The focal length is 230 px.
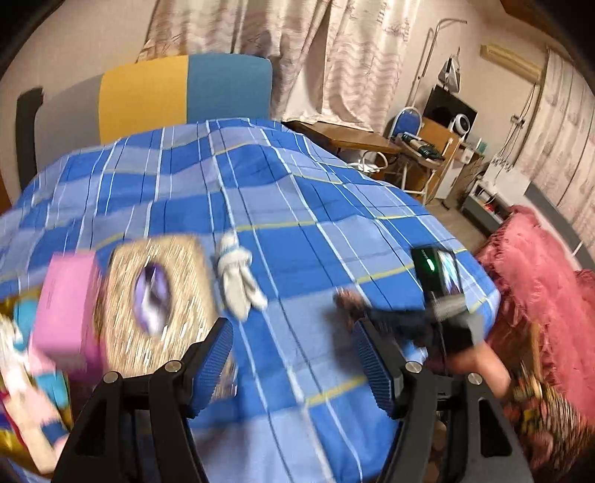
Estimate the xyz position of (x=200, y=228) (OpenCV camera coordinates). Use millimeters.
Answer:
(-166, -58, 393)

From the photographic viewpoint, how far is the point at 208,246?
369 millimetres

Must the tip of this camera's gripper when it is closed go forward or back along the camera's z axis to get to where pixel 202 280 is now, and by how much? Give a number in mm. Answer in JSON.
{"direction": "forward", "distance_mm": 74}

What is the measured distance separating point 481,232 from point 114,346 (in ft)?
9.474

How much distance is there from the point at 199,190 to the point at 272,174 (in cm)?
18.3

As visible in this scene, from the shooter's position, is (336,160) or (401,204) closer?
(401,204)

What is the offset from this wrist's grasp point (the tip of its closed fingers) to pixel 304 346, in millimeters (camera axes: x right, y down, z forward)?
(16, 76, 150)

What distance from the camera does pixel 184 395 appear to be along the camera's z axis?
0.062 m

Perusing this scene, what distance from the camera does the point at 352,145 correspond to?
36.36 inches

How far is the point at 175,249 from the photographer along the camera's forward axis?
8.66 inches

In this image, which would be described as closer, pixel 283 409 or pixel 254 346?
pixel 283 409

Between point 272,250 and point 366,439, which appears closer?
point 366,439

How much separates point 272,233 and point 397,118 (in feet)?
5.831

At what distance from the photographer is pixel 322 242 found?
1.414ft

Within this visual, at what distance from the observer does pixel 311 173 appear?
1.899ft

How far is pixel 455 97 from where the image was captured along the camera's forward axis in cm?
139.2

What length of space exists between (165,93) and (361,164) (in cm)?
96.4

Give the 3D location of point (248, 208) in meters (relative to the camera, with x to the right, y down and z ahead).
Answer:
(-0.089, -0.105, 0.458)

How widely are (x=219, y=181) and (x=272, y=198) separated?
14.9cm

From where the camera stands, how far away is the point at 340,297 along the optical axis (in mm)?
333

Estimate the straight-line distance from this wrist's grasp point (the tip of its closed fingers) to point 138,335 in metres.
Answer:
0.127

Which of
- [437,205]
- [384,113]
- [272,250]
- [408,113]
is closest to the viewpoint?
[272,250]

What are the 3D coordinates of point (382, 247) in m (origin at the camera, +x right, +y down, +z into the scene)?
(0.190, -0.027, 0.454)

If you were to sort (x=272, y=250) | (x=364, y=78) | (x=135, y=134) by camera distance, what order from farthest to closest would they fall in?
(x=364, y=78) > (x=135, y=134) > (x=272, y=250)

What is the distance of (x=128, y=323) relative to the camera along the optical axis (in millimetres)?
150

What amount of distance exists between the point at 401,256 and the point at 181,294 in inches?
16.66

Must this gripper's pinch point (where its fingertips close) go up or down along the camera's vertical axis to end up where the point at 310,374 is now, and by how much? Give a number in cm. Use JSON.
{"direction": "down", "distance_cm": 10.4}
